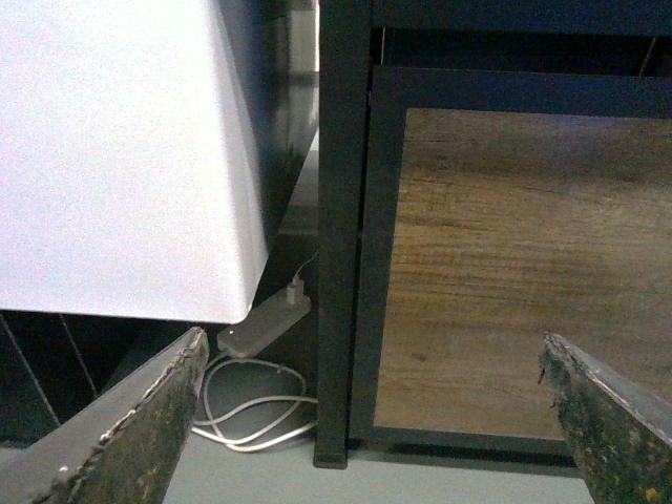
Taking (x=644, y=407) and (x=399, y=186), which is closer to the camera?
(x=644, y=407)

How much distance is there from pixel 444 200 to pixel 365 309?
14.3cm

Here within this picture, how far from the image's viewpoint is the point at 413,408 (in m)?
0.538

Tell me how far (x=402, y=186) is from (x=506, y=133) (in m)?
0.093

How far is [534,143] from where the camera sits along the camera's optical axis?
338mm

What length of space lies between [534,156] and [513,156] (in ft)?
0.056

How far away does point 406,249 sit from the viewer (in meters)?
0.398

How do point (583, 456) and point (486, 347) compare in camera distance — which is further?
point (486, 347)

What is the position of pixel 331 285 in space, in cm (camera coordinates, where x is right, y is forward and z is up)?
(-0.5, 42.7, -2.8)

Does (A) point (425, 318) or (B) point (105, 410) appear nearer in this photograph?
(B) point (105, 410)

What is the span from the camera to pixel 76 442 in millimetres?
62

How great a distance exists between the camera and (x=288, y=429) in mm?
671

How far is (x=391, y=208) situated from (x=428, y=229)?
0.136ft

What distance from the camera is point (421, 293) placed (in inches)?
16.74

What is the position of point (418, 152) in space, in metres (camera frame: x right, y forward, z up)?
(0.068, 0.348, 0.087)

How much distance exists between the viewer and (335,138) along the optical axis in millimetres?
343

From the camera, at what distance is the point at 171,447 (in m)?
0.082

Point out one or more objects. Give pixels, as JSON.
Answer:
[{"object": "power strip", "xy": [263, 320]}, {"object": "coiled white cable", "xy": [251, 420]}]
